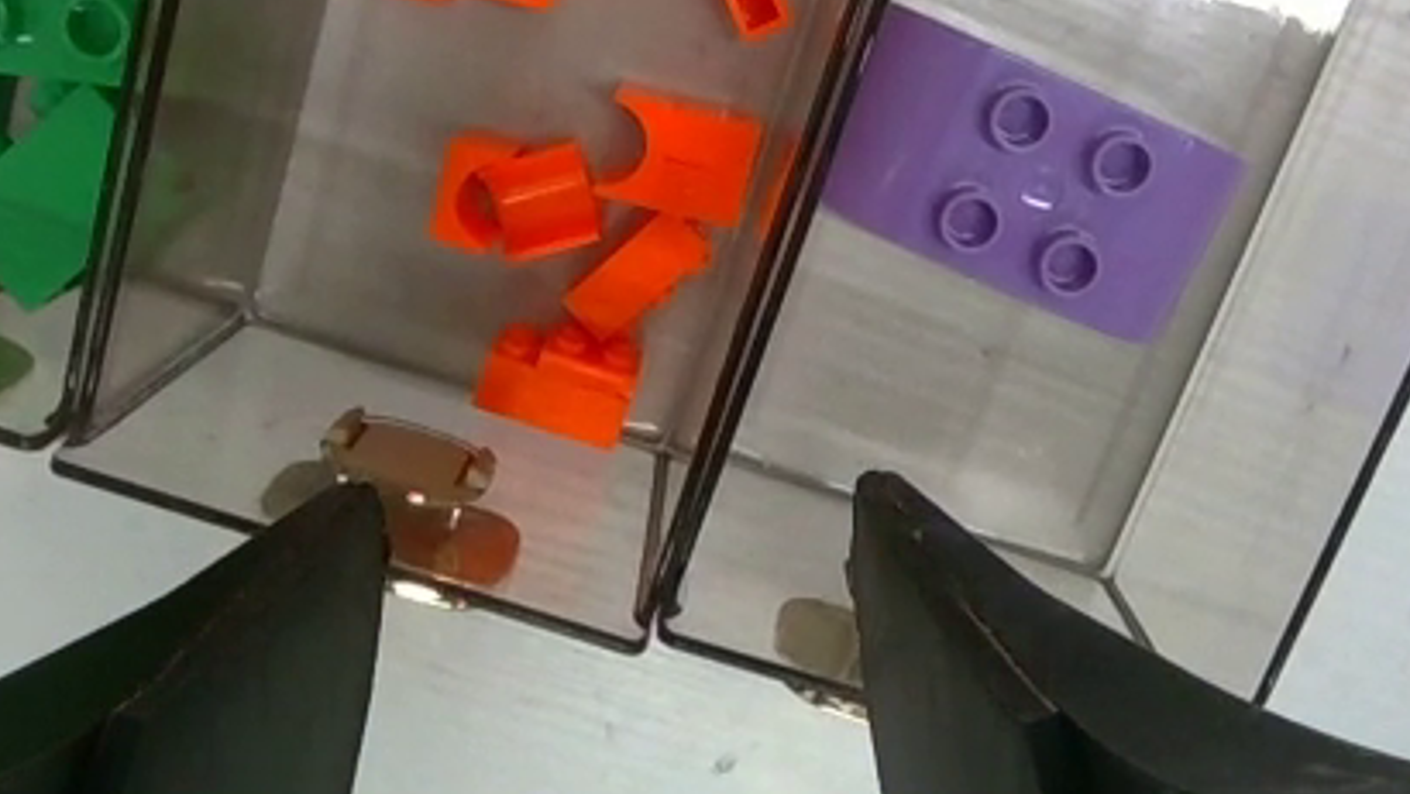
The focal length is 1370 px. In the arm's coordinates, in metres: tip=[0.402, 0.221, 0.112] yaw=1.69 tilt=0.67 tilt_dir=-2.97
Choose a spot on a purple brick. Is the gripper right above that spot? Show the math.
Purple brick: pixel (981, 159)
Spot straight below the gripper: (655, 352)
Error right in the image ≈ 0.049 m
Error up in the image ≈ 0.032 m
Image right, in the arm's axes = (cos(yaw), sin(yaw)) = (cos(1.69), sin(1.69)) = (-0.119, 0.993)
Image up, in the arm's axes = (-sin(yaw), cos(yaw)) = (-0.993, -0.119)
Move = error right · image right + error up · image up = 0.049 · (-0.119, 0.993) + 0.032 · (-0.993, -0.119) = (-0.038, 0.045) m
Target = tip + move = (0.402, 0.221) + (-0.038, 0.045) = (0.364, 0.266) m
Length of the move = √((-0.038)² + 0.045²) = 0.059 m
Lined up (within 0.02 m)? 0.059 ≥ 0.02, so no
